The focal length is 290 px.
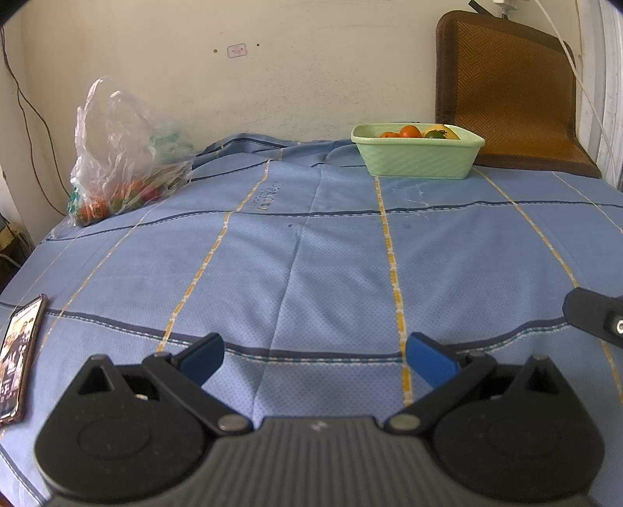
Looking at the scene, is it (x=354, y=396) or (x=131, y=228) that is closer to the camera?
(x=354, y=396)

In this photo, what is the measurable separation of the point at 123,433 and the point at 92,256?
13.29 inches

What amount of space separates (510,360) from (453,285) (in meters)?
0.066

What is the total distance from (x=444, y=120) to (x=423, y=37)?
0.162 meters

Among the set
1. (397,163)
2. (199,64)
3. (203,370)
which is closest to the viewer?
(203,370)

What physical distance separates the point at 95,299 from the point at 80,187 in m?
0.274

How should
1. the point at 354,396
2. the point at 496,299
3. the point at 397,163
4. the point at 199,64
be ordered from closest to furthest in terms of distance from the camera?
1. the point at 354,396
2. the point at 496,299
3. the point at 397,163
4. the point at 199,64

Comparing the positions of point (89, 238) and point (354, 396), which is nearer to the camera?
point (354, 396)

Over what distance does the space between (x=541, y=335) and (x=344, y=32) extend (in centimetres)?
49.7

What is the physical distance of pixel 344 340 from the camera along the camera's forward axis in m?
0.160

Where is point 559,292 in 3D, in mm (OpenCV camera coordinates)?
(176, 18, 158)

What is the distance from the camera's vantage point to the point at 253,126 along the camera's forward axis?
475 mm

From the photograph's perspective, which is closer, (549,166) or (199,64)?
(549,166)

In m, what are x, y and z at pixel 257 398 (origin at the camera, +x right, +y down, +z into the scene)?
(-0.031, 0.067, 0.136)

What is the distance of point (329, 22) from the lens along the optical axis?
352 mm

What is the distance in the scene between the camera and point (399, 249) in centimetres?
21.9

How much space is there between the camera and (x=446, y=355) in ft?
0.323

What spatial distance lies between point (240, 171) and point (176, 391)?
408mm

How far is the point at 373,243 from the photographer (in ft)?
0.752

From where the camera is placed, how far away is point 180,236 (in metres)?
0.278

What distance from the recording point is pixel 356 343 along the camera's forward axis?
0.516 ft

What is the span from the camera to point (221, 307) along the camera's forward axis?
191 mm

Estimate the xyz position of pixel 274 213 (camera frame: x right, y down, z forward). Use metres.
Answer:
(-0.045, -0.055, 0.289)
